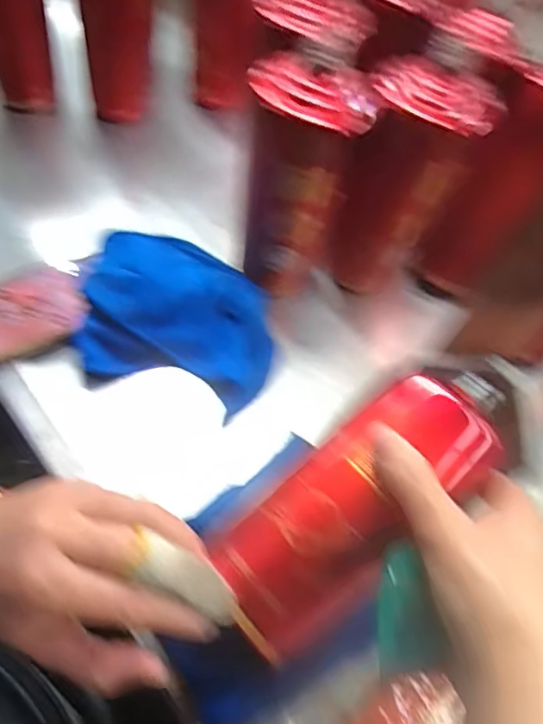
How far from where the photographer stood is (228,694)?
0.286m

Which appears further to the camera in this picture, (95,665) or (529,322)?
(529,322)

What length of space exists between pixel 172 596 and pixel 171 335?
0.794ft

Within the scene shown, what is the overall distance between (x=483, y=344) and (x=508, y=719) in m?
0.207

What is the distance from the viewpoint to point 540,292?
29.7 centimetres

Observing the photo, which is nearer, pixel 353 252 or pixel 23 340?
pixel 23 340

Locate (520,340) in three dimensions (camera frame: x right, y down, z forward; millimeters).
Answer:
(140, -10, 325)

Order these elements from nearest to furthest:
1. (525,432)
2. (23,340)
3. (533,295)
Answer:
(533,295) → (525,432) → (23,340)

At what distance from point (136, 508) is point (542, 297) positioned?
0.766 feet

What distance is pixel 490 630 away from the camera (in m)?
0.209

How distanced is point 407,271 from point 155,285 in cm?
22.5

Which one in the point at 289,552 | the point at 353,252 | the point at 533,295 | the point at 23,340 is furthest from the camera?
the point at 353,252

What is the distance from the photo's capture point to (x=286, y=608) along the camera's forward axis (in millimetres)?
263

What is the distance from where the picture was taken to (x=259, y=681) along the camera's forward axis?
0.952ft

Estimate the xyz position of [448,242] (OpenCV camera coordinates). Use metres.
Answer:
(0.142, -0.095, 0.469)

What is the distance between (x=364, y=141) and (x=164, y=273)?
0.571 ft

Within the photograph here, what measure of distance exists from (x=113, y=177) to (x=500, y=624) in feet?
1.700

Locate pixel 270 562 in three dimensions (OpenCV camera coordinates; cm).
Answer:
(-0.1, 10.4, 26.6)

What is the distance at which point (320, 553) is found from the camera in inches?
10.33

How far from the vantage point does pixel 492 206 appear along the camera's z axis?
43.9 cm

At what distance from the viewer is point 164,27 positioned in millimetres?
685

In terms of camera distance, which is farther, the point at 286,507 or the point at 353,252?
the point at 353,252

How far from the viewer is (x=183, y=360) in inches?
17.10
